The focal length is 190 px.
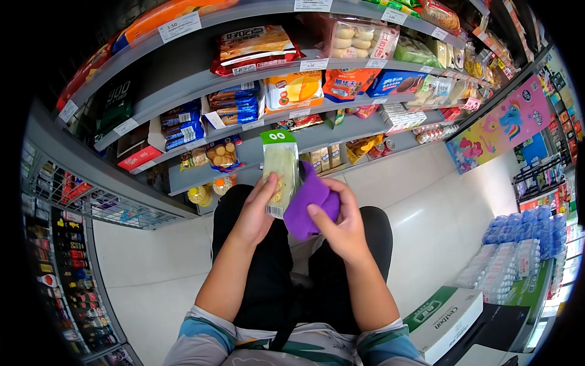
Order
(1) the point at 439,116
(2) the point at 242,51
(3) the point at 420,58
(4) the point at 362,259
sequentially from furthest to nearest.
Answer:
(1) the point at 439,116 → (3) the point at 420,58 → (4) the point at 362,259 → (2) the point at 242,51

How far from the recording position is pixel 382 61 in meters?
0.311

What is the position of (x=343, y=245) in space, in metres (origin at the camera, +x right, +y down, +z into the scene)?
(0.058, 0.096, 0.276)

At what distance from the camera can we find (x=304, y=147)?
0.640 meters

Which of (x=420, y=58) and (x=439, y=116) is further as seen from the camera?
(x=439, y=116)

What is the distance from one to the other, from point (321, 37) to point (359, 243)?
392 mm

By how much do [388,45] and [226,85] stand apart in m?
0.323

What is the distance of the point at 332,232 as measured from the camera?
0.272 metres

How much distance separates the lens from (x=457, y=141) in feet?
3.916

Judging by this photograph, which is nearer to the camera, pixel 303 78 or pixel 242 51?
pixel 242 51

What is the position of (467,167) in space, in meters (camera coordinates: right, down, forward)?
(1.401, -0.144, 1.167)

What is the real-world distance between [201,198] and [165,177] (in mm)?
187

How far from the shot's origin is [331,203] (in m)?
0.297

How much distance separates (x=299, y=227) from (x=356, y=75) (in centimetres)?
34.4

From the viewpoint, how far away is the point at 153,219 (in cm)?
68.3

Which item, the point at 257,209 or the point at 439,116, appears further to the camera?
the point at 439,116

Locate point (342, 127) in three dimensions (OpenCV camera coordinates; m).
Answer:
(0.140, -0.220, 0.699)

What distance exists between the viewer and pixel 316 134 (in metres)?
0.658

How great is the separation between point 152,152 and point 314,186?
1.231 ft

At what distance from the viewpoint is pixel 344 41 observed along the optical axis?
0.830 feet

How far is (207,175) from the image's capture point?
1.885 feet

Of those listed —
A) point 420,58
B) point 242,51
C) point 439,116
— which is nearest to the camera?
point 242,51

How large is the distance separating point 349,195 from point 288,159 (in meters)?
0.114
